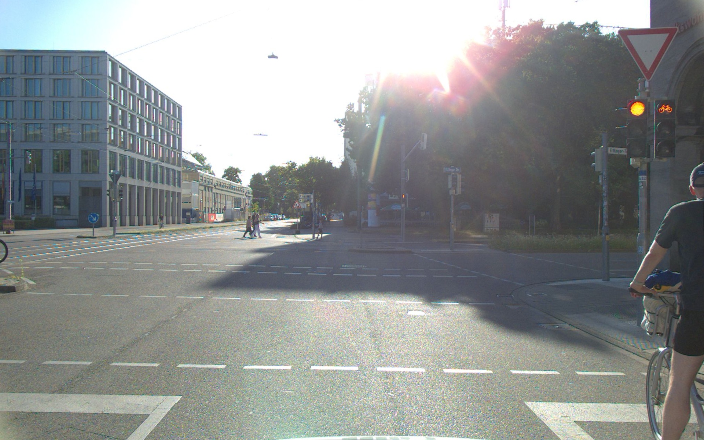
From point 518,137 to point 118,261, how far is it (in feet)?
118

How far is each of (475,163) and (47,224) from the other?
55.3 m

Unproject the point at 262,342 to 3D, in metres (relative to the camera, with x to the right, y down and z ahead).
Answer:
(-1.21, 1.52, 7.53)

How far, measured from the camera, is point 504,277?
53.0 ft

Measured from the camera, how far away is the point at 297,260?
66.4 feet

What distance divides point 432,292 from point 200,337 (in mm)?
6364

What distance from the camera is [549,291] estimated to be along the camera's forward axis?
1280 cm

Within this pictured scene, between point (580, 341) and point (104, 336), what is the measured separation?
6209 mm

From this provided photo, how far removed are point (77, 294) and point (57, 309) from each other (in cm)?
175

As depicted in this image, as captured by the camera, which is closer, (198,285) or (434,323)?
(434,323)

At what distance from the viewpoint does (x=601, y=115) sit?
4790 cm

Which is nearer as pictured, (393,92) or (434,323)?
(434,323)

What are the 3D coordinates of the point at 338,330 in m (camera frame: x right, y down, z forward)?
(-0.26, 1.52, 8.29)

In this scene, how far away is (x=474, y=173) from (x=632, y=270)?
27.1 m

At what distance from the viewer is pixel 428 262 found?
20.3 metres

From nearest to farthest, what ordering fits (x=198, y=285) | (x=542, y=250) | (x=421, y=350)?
(x=421, y=350), (x=198, y=285), (x=542, y=250)

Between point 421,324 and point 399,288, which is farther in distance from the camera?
point 399,288

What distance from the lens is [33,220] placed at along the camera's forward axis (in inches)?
2686

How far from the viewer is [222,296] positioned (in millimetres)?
11466

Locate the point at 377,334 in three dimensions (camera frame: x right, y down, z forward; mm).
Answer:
(269, 1540, 8104)

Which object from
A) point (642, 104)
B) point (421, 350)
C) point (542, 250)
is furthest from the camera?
point (542, 250)

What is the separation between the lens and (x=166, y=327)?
8.28 metres

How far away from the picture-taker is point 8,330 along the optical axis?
7.91 metres
